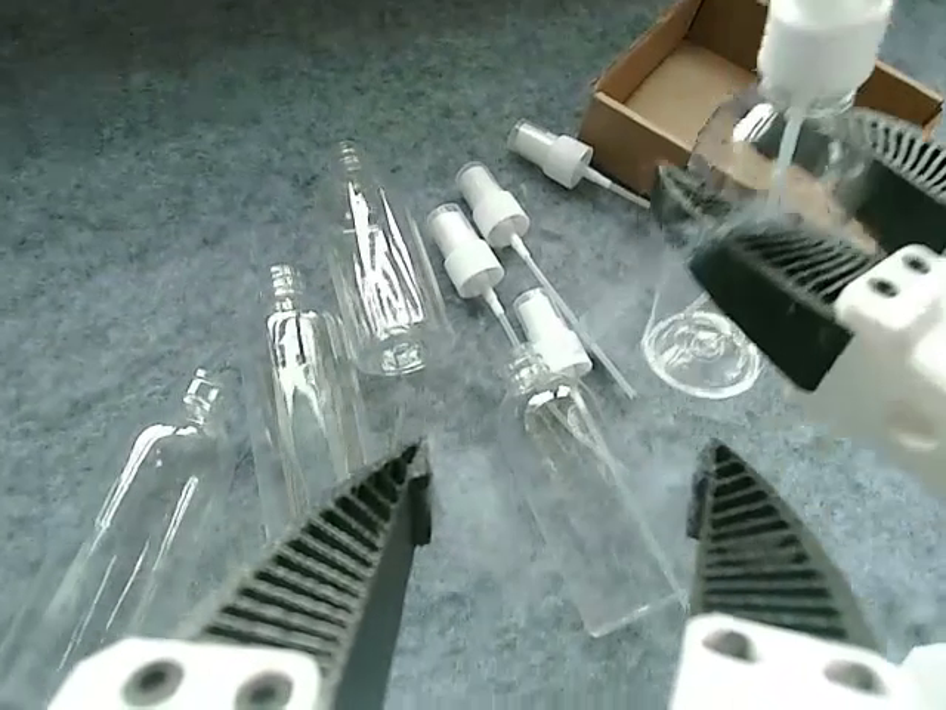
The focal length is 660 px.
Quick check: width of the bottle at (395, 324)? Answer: Something like 0.045 meters.
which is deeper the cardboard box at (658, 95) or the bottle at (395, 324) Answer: The cardboard box is the farther one.
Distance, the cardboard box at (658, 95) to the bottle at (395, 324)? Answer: ~0.224 meters
